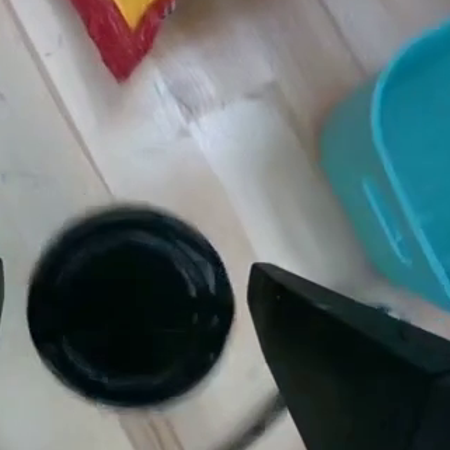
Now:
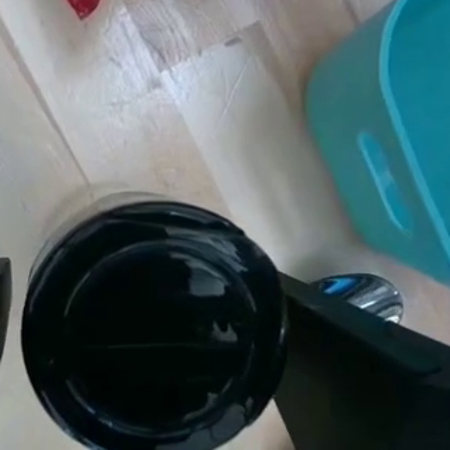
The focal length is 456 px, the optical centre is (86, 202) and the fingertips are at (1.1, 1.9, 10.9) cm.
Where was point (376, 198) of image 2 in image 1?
[383, 236]
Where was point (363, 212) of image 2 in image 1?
[374, 247]
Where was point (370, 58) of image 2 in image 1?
[365, 115]
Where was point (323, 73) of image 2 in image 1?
[333, 122]
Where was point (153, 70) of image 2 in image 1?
[181, 122]
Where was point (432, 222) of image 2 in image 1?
[427, 259]
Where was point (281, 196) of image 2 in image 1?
[300, 231]
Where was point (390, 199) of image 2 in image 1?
[395, 239]
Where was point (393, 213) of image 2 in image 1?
[399, 251]
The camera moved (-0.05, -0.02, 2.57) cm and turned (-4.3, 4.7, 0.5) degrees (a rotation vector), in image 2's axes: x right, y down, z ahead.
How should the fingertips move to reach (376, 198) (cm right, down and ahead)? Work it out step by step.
Match in image 1: (383, 236)
Lens distortion: small
Corrected for the turn = (383, 236) rotated by (4.3, -4.7, -0.5) degrees = (332, 199)
Shift in x = 332 - 376 = -44 px
Pixels from centre = 332 - 86 = 246 px
Depth = (focal length * move right - pixels from centre * move ahead) / shift = (456 * (-0.05) - 246 * 2.57) / (-44) = (-22.8 - 632.22) / (-44) = -655.02 / (-44) = 14.9 cm
Right of the camera = (x - centre x) * depth / focal length = (376 - 86) * 14.9 / 456 = 9.5 cm
Down from the camera = (y - centre y) * depth / focal length = (198 - 202) * 14.9 / 456 = -0.1 cm
Offset = (right, down, depth) - fingertips = (9.5, -0.1, 14.9) - (1.1, 1.9, 10.9) = (8.4, -2.0, 4.0) cm
Would the fingertips close on that exact spot? no
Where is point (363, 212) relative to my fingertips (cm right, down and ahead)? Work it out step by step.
Match in image 1: (374, 247)
Lens distortion: small
Corrected for the turn = (374, 247) rotated by (4.3, -4.7, -0.5) degrees = (323, 209)
Shift in x = 323 - 363 = -40 px
Pixels from centre = 323 - 86 = 237 px
Depth = (focal length * move right - pixels from centre * move ahead) / shift = (456 * (-0.05) - 237 * 2.57) / (-40) = (-22.8 - 609.09) / (-40) = -631.89 / (-40) = 15.8 cm
Right of the camera = (x - centre x) * depth / focal length = (363 - 86) * 15.8 / 456 = 9.6 cm
Down from the camera = (y - centre y) * depth / focal length = (212 - 202) * 15.8 / 456 = 0.3 cm
Offset = (right, down, depth) - fingertips = (9.6, 0.3, 15.8) - (1.1, 1.9, 10.9) = (8.5, -1.6, 4.9) cm
Would the fingertips close on that exact spot? no
